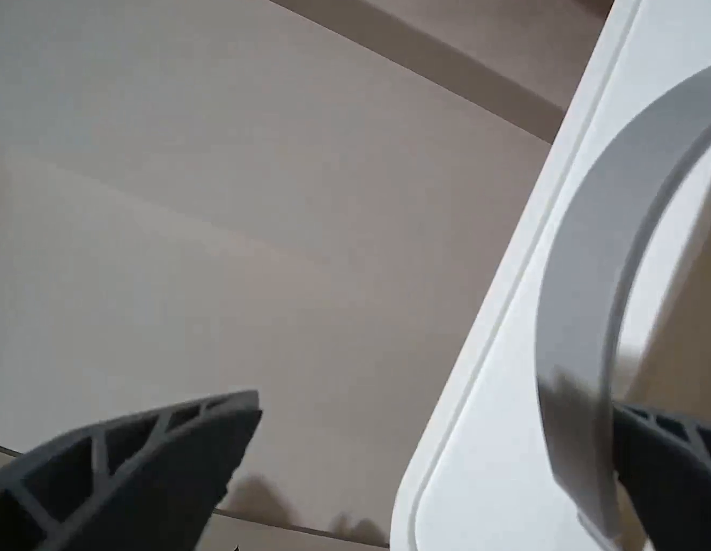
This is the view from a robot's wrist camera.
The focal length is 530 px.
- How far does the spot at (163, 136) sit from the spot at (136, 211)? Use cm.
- Approximately 26.1 centimeters.
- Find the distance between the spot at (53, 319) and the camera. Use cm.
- Approximately 132.4 centimeters.
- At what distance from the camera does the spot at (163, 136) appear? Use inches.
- Approximately 43.7 inches.
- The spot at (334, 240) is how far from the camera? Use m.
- Approximately 1.214 meters.
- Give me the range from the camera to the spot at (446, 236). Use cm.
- Approximately 125.6 centimeters.
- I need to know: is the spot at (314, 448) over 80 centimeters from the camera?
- Yes.
